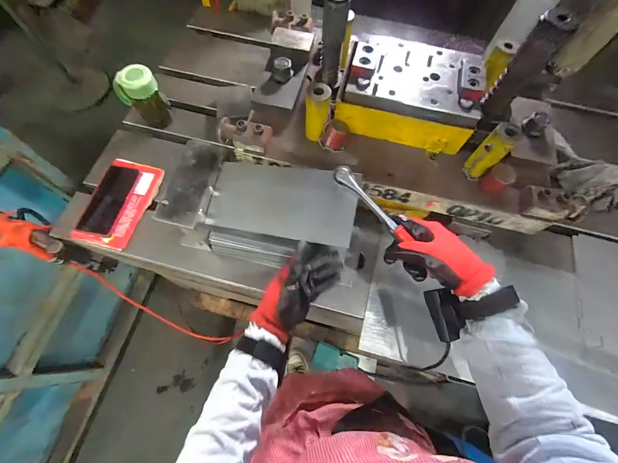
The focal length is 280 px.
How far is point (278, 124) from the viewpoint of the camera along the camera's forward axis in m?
0.543

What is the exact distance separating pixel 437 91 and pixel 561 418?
468 millimetres

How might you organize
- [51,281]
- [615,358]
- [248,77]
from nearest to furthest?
[615,358] → [248,77] → [51,281]

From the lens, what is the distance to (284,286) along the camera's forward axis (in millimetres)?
396

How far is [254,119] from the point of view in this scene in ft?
1.801

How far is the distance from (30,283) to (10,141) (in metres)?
0.429

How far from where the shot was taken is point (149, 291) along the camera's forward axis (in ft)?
4.720

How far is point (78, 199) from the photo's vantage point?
0.673 meters

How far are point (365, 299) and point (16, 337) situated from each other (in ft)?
3.426

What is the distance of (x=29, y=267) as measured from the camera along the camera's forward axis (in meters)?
0.838

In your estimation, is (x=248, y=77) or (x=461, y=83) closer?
(x=461, y=83)

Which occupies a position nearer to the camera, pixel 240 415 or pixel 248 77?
pixel 240 415

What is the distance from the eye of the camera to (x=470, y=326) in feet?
1.175

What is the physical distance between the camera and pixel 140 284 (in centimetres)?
138.9

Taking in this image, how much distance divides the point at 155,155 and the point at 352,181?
516mm

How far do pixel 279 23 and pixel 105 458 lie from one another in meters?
1.876

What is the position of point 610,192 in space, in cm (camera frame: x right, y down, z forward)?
(67.7, -8.6, 63.2)

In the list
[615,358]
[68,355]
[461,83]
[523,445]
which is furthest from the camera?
[68,355]

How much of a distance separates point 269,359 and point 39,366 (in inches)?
40.57

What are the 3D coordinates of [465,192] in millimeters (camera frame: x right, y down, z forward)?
(284, -71, 514)

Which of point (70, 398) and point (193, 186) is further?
point (70, 398)

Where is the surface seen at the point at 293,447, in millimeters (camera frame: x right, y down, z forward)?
(-21, 296, 385)

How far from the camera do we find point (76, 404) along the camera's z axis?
117.7 centimetres
